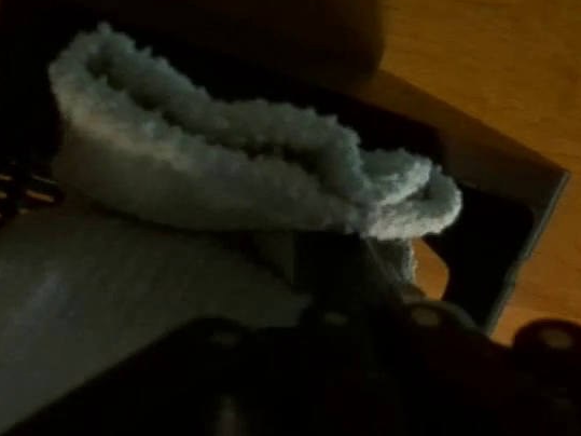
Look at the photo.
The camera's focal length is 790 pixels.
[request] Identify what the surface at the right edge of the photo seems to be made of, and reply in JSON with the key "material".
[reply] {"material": "wood"}
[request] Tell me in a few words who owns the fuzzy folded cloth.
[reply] Can't tell from the photo.
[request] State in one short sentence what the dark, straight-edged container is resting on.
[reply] The dark container is on a brownish-orange surface.
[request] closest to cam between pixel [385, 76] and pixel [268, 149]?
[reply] pixel [268, 149]
